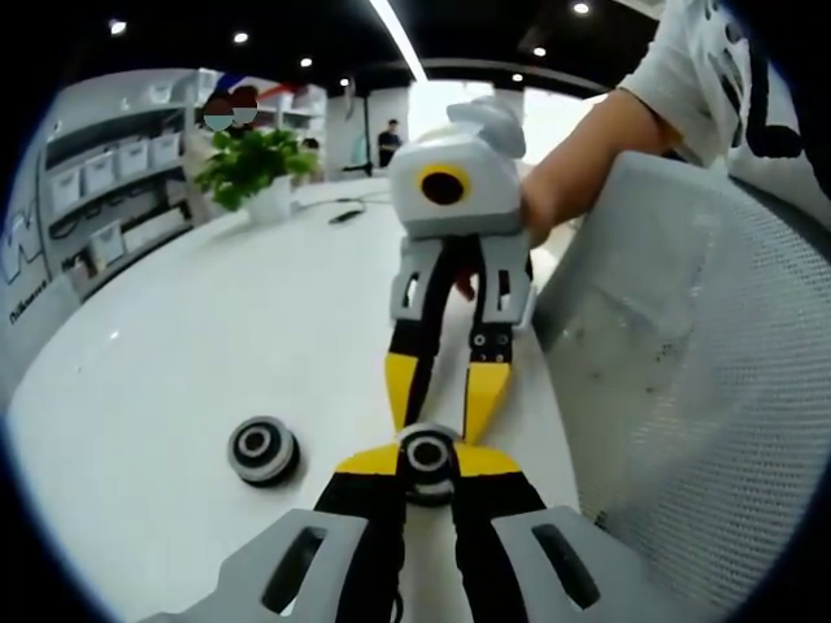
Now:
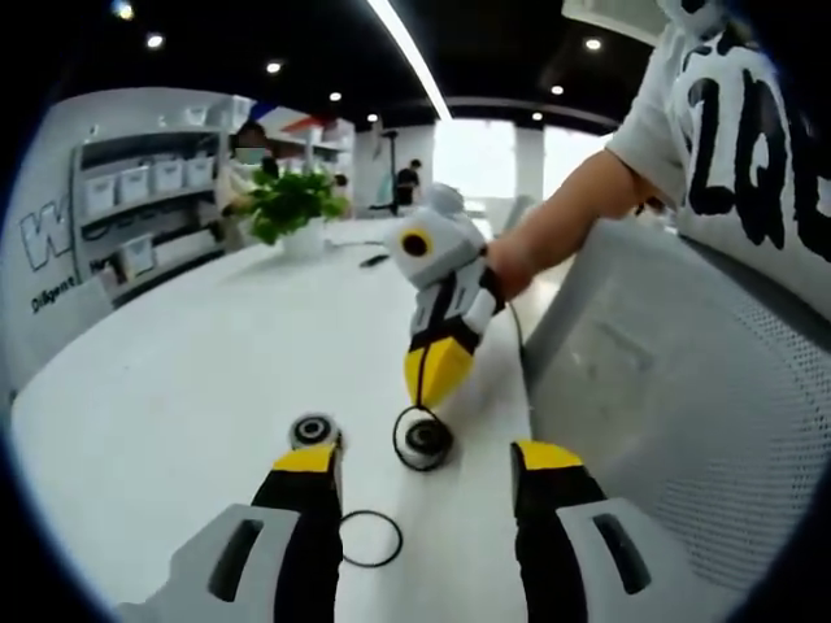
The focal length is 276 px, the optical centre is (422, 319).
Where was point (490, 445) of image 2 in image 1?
[515, 449]
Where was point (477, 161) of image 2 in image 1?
hidden
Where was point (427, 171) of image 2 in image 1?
[403, 133]
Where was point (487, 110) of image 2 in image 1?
[465, 72]
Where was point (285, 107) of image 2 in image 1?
[253, 76]
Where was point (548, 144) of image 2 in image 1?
[528, 106]
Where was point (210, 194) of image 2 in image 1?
[179, 171]
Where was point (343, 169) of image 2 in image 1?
[315, 134]
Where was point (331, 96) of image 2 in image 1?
[302, 62]
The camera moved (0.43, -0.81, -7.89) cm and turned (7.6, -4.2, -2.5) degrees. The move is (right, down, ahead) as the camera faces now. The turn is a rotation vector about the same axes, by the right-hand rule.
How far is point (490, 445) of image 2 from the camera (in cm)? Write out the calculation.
Match in image 1: (515, 449)
Lens distortion: too large to triangulate
Depth ≈ 20.3 cm
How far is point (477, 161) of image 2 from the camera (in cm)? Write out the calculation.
Match in image 1: hidden, so can't triangulate
Depth ≈ 412.7 cm
